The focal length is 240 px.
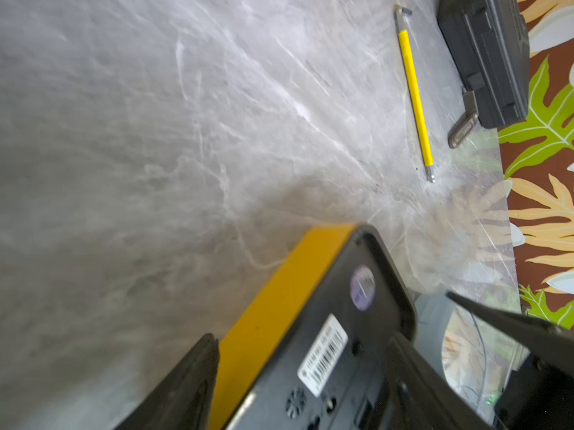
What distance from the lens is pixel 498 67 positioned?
0.335 metres

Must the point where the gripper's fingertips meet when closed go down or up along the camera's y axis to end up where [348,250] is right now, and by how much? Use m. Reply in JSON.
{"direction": "up", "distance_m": 0.031}

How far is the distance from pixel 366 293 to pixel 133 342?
0.120 metres

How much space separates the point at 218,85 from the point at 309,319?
12.5 cm

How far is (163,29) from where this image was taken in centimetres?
12.0

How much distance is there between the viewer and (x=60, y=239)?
0.096m

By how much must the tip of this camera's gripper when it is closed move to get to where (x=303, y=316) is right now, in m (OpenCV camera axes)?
(0.002, -0.005, 0.018)

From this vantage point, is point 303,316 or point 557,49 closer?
point 303,316

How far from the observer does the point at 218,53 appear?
0.446 feet

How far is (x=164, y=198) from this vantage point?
0.117 metres

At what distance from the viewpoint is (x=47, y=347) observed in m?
0.093

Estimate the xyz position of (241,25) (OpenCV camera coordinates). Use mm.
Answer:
(-27, -106, 145)

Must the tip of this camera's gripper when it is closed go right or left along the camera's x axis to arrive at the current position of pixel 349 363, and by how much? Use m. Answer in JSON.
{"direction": "right", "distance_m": 0.029}

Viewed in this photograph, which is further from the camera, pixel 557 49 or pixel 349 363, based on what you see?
pixel 557 49

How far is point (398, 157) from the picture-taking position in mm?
245

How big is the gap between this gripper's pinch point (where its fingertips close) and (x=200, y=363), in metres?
0.037

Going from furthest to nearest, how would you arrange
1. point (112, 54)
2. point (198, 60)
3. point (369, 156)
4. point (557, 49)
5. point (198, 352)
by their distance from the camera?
point (557, 49) → point (369, 156) → point (198, 60) → point (112, 54) → point (198, 352)

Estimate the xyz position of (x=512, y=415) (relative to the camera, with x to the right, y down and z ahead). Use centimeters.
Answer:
(14.8, 12.3, 15.0)

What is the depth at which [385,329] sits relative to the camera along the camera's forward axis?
15.6 centimetres

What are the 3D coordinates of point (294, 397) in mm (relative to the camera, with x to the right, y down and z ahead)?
(4, 77, 110)

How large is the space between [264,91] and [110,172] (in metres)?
0.095

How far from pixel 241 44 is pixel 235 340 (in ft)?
0.508

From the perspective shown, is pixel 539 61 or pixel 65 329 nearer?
pixel 65 329

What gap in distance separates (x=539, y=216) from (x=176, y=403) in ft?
2.539

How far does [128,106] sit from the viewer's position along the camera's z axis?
0.111m

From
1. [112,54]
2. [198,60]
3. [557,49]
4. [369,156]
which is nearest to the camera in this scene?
[112,54]

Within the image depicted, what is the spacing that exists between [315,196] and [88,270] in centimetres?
12.7
